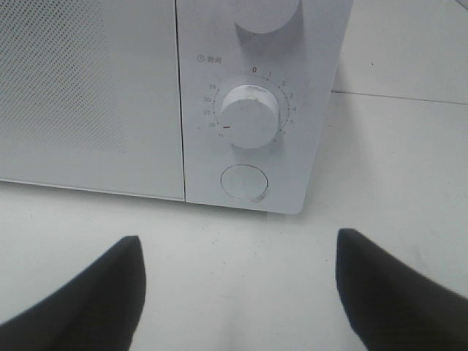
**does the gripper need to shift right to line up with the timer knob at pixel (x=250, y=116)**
Yes

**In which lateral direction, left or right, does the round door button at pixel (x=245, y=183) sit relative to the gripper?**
right

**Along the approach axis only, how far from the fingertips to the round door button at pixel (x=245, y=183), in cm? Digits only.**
14.8

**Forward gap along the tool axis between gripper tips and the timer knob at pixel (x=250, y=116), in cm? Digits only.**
11.2

